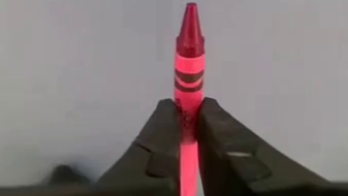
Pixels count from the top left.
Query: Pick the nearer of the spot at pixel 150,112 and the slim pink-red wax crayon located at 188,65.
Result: slim pink-red wax crayon located at 188,65
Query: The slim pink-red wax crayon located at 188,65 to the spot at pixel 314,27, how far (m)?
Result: 0.083
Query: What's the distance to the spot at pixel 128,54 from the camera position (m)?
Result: 0.153
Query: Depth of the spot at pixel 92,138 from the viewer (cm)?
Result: 17.5
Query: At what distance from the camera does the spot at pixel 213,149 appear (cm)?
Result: 8.1
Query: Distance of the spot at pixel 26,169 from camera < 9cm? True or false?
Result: false
